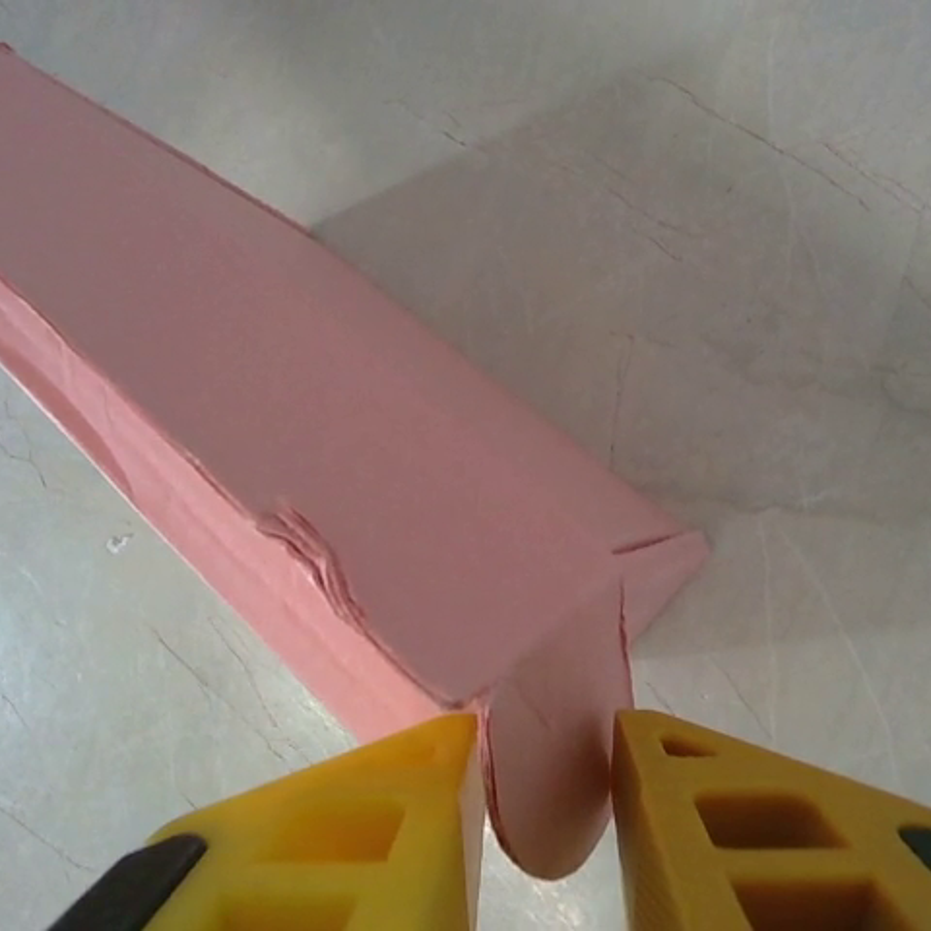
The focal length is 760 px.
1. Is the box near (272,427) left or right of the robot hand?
Left
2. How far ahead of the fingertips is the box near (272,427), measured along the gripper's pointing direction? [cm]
2.7 centimeters
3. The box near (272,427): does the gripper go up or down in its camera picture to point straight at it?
Up
